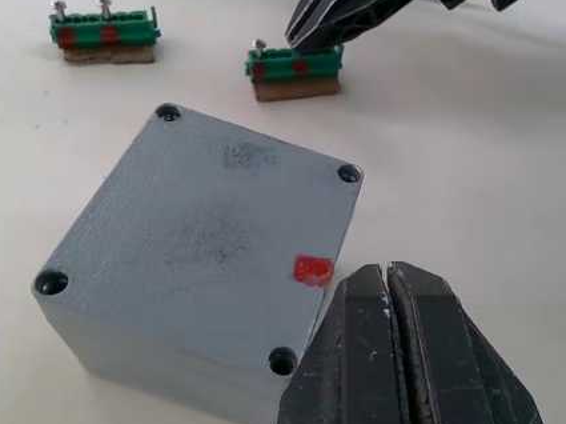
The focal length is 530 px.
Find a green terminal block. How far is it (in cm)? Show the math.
Location: (285, 74)
Edges: (245, 69), (337, 75)
Span in the image = √((337 − 245)² + (75 − 69)²) = 92 px
True span ≈ 4.5 cm
Depth = focal length × true span ÷ span in the image = 530 × 4.5 ÷ 92 = 25.9 cm
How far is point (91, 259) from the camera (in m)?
0.134
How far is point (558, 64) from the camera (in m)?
0.305
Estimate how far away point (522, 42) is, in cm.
31.2
